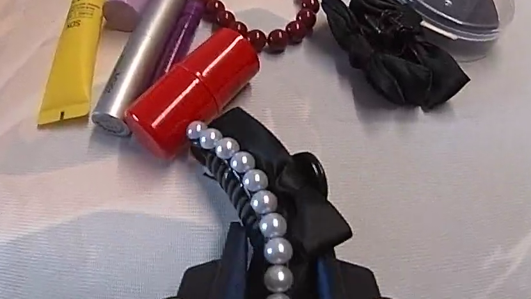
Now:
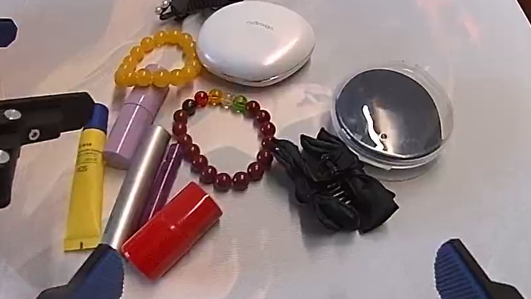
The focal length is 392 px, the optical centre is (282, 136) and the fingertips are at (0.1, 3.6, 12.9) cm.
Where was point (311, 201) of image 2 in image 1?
[372, 60]
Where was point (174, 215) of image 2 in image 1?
[199, 64]
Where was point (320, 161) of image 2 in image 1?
[381, 17]
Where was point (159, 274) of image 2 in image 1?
[175, 148]
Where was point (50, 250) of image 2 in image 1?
[20, 127]
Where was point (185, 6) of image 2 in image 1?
out of view
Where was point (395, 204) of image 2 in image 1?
[466, 76]
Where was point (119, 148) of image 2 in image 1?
out of view
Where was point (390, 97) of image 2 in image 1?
out of view
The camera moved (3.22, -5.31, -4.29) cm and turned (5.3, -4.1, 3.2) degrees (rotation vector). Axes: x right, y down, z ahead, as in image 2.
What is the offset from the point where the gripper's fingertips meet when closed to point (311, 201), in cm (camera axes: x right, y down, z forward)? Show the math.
Same point in image 1: (372, 60)
Lens distortion: small
Corrected for the turn = (372, 60) rotated by (-5.3, 4.1, -3.2) degrees = (397, 90)
Parallax in y = 90 − 201 = -111 px
Pixels from centre = 90 − 136 = -46 px
Depth = (focal length × move down − pixels from centre × move ahead) / parallax = (392 × (-5.31) − (-46) × (-4.29)) / (-111) = (-2081.52 − 197.34) / (-111) = -2278.86 / (-111) = 20.5 cm
Right of the camera = (x − centre x) × depth / focal length = (311 − 282) × 20.5 / 392 = 1.5 cm
Down from the camera = (y − centre y) × depth / focal length = (201 − 136) × 20.5 / 392 = 3.4 cm
Offset = (right, down, depth) − fingertips = (1.5, 3.4, 20.5) − (0.1, 3.6, 12.9) = (1.4, -0.2, 7.6) cm
Between the fingers? no
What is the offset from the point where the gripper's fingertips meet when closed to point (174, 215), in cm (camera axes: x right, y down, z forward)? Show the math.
Same point in image 1: (199, 64)
Lens distortion: small
Corrected for the turn = (199, 64) rotated by (-5.3, 4.1, -3.2) degrees = (226, 105)
Parallax in y = 105 − 215 = -110 px
Pixels from centre = 105 − 136 = -31 px
Depth = (focal length × move down − pixels from centre × move ahead) / parallax = (392 × (-5.31) − (-31) × (-4.29)) / (-110) = (-2081.52 − 132.99) / (-110) = -2214.51 / (-110) = 20.1 cm
Right of the camera ≈ -5.8 cm
Down from the camera ≈ 4.2 cm
Offset = (right, down, depth) − fingertips = (-5.8, 4.2, 20.1) − (0.1, 3.6, 12.9) = (-5.9, 0.6, 7.2) cm
Between the fingers? no
